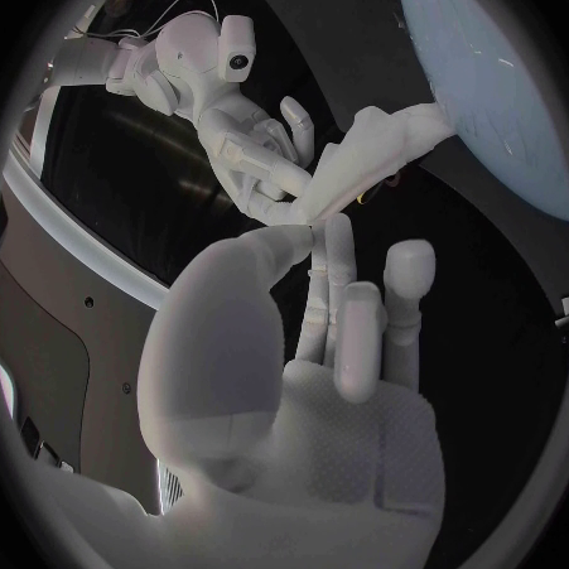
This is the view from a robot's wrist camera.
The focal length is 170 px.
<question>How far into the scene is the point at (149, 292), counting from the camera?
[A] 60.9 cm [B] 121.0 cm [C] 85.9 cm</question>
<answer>B</answer>
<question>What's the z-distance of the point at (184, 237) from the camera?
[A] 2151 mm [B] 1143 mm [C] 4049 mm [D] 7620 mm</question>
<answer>B</answer>
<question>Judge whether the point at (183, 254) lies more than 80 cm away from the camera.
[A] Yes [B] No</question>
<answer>A</answer>
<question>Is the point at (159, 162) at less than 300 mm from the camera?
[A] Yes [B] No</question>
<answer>B</answer>
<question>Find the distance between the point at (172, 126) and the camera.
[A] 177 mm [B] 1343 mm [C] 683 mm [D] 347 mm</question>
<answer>C</answer>
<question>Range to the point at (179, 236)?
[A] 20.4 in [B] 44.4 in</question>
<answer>B</answer>
